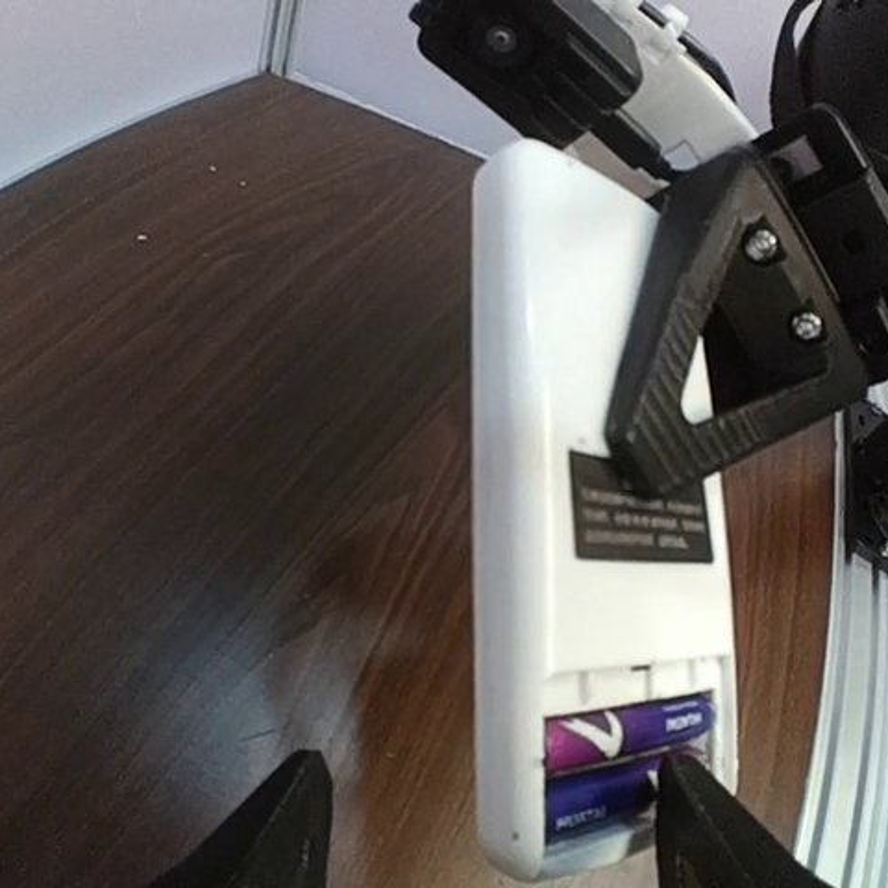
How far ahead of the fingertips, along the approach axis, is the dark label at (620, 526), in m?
0.022 m from the fingertips.

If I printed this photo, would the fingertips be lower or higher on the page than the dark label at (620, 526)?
The fingertips are lower in the photo.

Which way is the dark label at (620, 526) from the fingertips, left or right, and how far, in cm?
About 2.0 cm to the right, I think.

